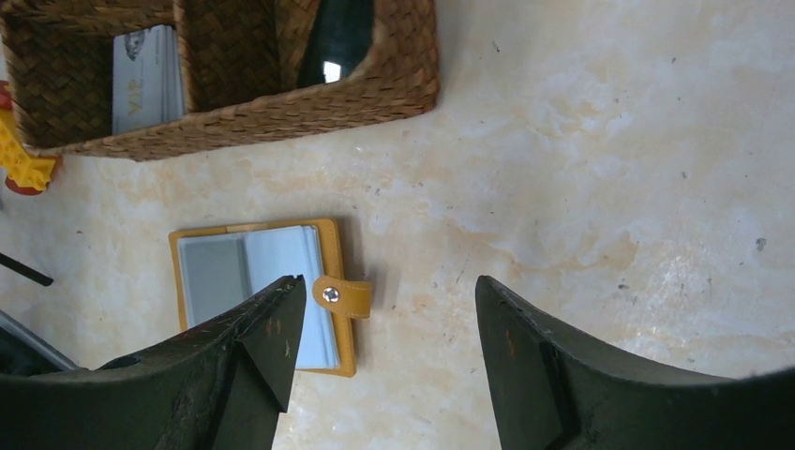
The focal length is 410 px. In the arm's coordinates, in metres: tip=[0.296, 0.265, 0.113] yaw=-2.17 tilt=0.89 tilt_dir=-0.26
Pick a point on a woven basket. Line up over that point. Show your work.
Woven basket: pixel (244, 37)
Spot straight below the gripper: (453, 256)
Gap right in the picture ≈ -0.120 m
Gap up in the picture ≈ 0.129 m
Picture right, in the arm's axes = (cos(yaw), sin(yaw)) = (cos(-2.17), sin(-2.17)) = (-0.564, -0.826)
Picture up, in the arm's axes = (-sin(yaw), cos(yaw)) = (0.826, -0.564)
Move = gap right * picture right + gap up * picture up = -0.120 * (-0.564, -0.826) + 0.129 * (0.826, -0.564) = (0.174, 0.026) m
New position = tip + move = (0.296, 0.265) + (0.174, 0.026) = (0.470, 0.291) m
Length of the move = sqrt(0.174^2 + 0.026^2) = 0.176 m
Lined up already (within 0.02 m)? 0.176 >= 0.02, so no
